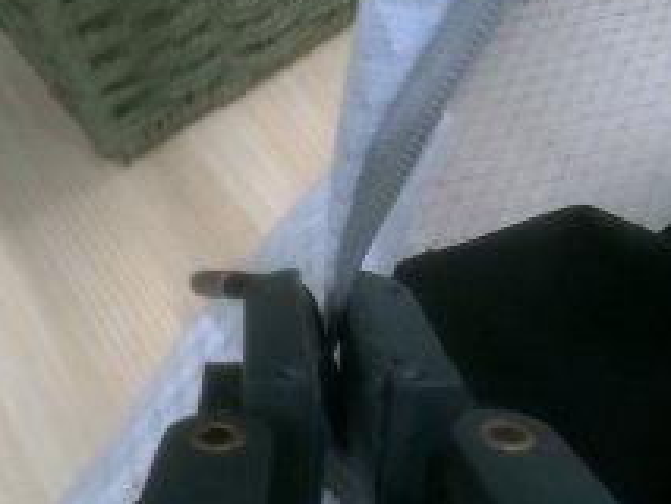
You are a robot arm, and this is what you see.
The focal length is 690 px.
From the viewpoint of this photo, point [433, 83] is 0.097 meters away.
From the viewpoint of this photo, point [124, 121] is 0.193 meters away.
From the viewpoint of this photo, point [20, 263] is 0.188 meters away.
From the viewpoint of this photo, point [118, 263] is 0.186 meters away.
From the viewpoint of this photo, point [149, 130] is 0.202 meters away.
From the viewpoint of this photo, point [11, 212] is 0.198 meters away.
Measured from the camera, point [23, 426] is 0.162 meters away.
